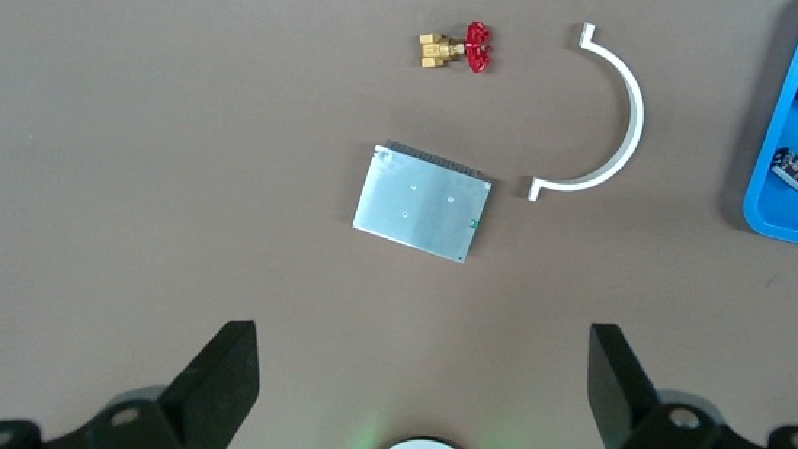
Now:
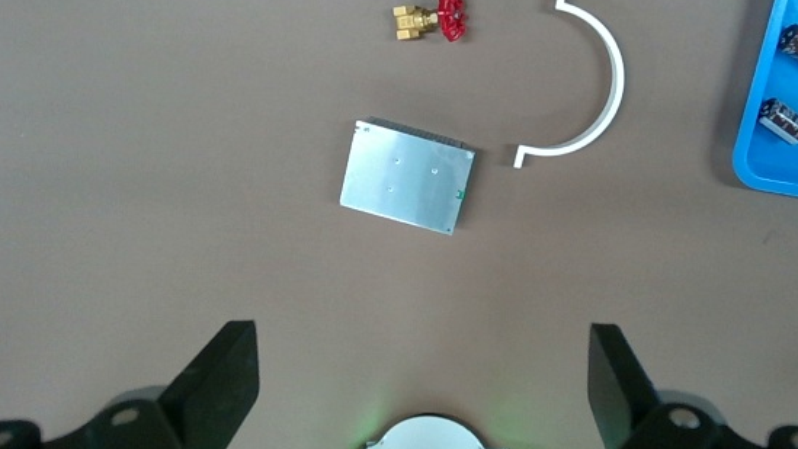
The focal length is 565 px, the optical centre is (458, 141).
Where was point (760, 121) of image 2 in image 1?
[773, 169]
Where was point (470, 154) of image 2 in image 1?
[487, 185]
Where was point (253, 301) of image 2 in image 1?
[255, 312]
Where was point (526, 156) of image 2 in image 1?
[542, 189]
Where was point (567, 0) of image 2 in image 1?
[593, 40]
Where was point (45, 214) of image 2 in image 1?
[49, 217]
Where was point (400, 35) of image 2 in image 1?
[425, 63]
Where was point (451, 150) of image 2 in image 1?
[468, 180]
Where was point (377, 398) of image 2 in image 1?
[374, 419]
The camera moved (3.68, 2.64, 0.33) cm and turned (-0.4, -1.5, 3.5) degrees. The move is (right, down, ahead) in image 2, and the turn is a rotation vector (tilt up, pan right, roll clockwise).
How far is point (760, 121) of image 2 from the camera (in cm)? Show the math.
Same point in image 1: (773, 169)
Lens distortion: small
With the camera's turn undone = (773, 169) rotated by (0.4, 1.5, -3.5) degrees = (794, 145)
Shift in x = 794 - 760 = 34 px
Pixels from centre = 794 - 458 = 336 px
Depth = (focal length * move right - pixels from centre * move ahead) / shift = (565 * 3.68 - 336 * 0.33) / 34 = (2079.2 - 110.88) / 34 = 1968.32 / 34 = 57.9 cm
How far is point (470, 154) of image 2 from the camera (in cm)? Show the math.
Same point in image 1: (487, 185)
Lens distortion: small
With the camera's turn undone = (487, 185) rotated by (0.4, 1.5, -3.5) degrees = (504, 179)
Shift in x = 504 - 470 = 34 px
Pixels from centre = 504 - 458 = 46 px
Depth = (focal length * move right - pixels from centre * move ahead) / shift = (565 * 3.68 - 46 * 0.33) / 34 = (2079.2 - 15.18) / 34 = 2064.02 / 34 = 60.7 cm
